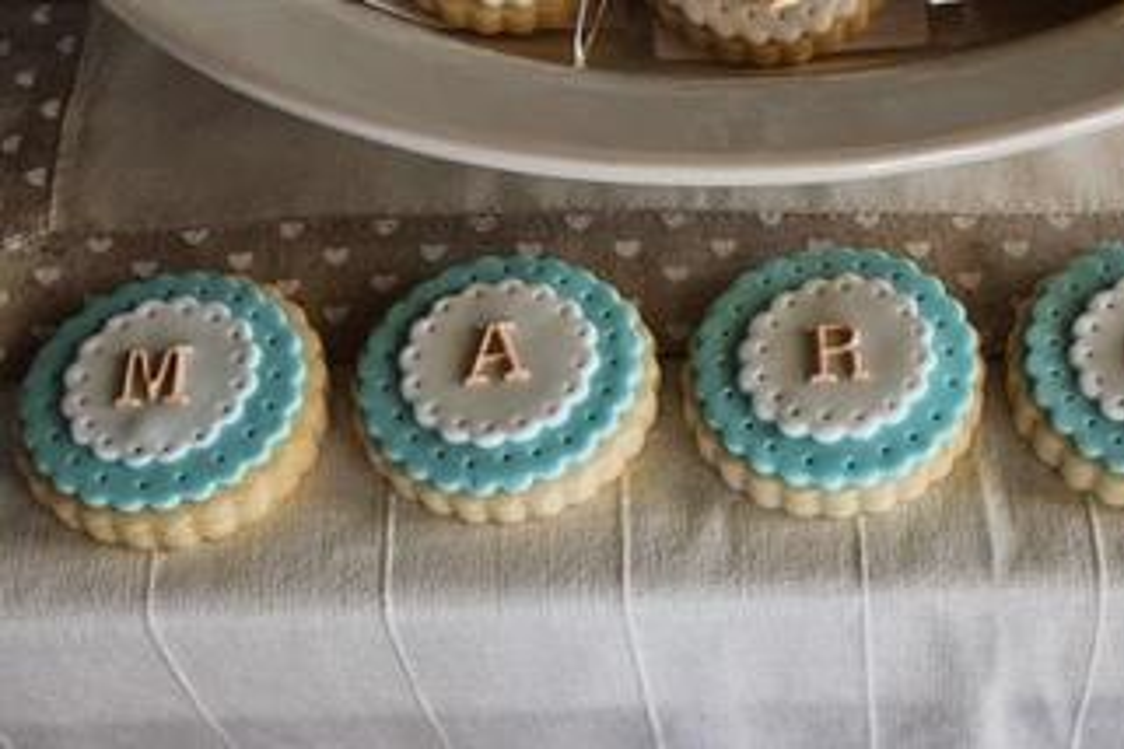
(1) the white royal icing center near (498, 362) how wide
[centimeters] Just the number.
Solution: 4.2
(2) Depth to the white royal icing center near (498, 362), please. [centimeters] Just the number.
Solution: 56.9
